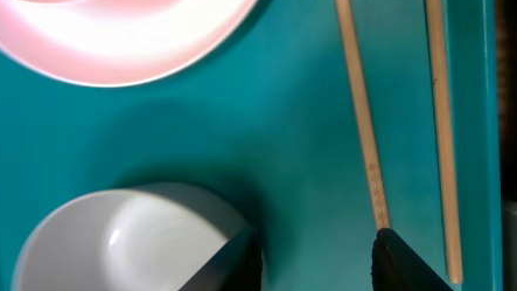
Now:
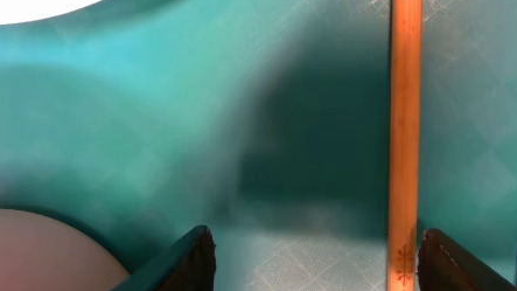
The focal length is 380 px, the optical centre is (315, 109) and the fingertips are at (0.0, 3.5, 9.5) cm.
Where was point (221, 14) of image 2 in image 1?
[253, 57]
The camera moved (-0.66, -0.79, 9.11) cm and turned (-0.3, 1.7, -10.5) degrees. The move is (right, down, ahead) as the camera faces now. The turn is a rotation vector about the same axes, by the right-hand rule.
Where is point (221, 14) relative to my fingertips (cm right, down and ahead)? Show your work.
Same point in image 1: (253, 57)
Lens distortion: small
Without the rotation = (253, 57) rotated by (0.3, -1.7, 10.5) degrees = (252, 43)
Parallax in x = 252 - 221 = 31 px
Pixels from centre = 252 - 315 = -63 px
Depth = (focal length * move right - pixels from centre * move ahead) / parallax = (380 * (-0.66) - (-63) * 9.11) / 31 = (-250.8 - (-573.93)) / 31 = 323.13 / 31 = 10.4 cm
Right of the camera = (x - centre x) * depth / focal length = (221 - 315) * 10.4 / 380 = -2.6 cm
Down from the camera = (y - centre y) * depth / focal length = (14 - 109) * 10.4 / 380 = -2.6 cm
From the fingertips = (right, down, depth) - fingertips = (-2.6, -2.6, 10.4) - (0.0, 3.5, 9.5) = (-2.6, -6.1, 0.9) cm
Between the fingers? no
